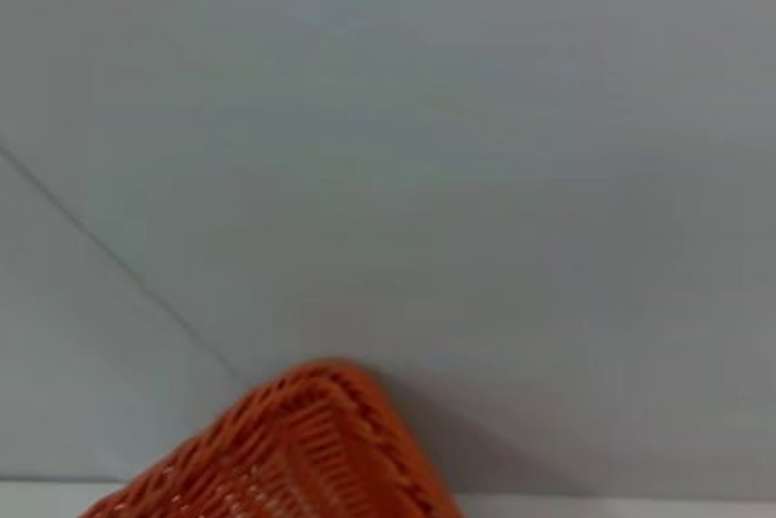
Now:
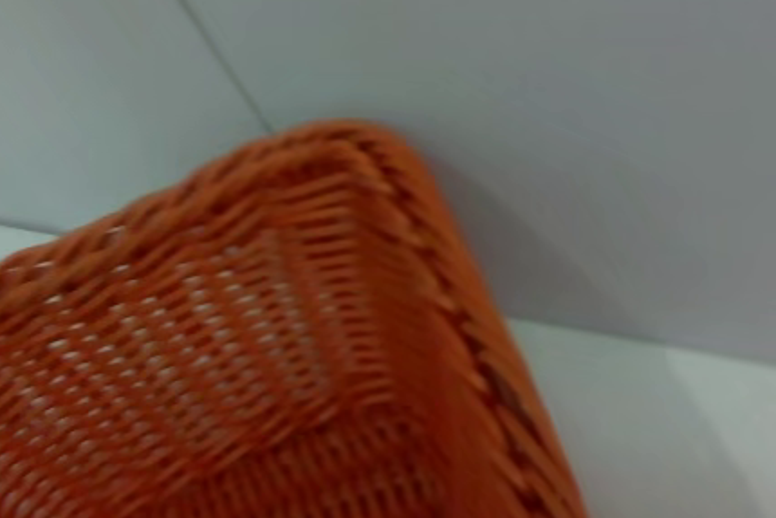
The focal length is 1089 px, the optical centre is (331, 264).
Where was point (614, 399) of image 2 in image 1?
out of view
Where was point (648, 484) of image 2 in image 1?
out of view
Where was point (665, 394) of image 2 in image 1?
out of view
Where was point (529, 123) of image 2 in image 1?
[446, 352]
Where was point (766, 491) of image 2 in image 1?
out of view
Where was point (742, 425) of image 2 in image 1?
out of view
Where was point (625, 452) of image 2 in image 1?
out of view
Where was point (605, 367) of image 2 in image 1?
out of view
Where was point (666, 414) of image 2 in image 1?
out of view
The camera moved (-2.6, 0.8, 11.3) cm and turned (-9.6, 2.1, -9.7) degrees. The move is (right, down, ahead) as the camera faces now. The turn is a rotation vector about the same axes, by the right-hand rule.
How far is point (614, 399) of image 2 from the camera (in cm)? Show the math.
In image 1: out of view, so can't triangulate
Depth ≈ 37.3 cm
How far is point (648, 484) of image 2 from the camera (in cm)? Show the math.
In image 1: out of view, so can't triangulate
Depth ≈ 35.4 cm
